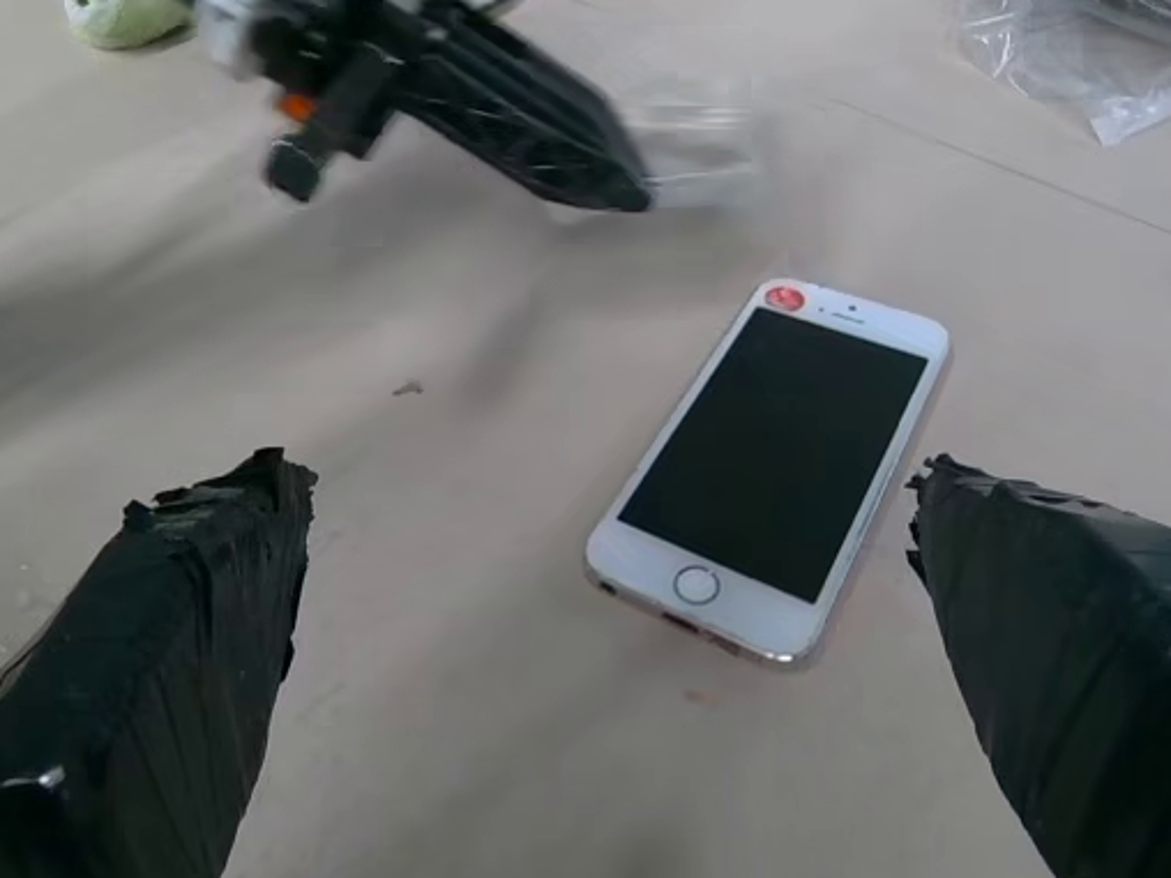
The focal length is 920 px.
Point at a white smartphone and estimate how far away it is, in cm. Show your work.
Pixel: (731, 533)
Edges: (675, 412), (876, 504)
Span in the image = sqrt((876 - 675)^2 + (504 - 412)^2) = 221 px
Physical span ≈ 5.3 cm
Distance from the camera = focal length * physical span / span in the image = 920 * 5.3 / 221 = 22.1 cm
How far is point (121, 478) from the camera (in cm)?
24.1
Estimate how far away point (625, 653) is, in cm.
19.8
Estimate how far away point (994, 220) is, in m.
0.271
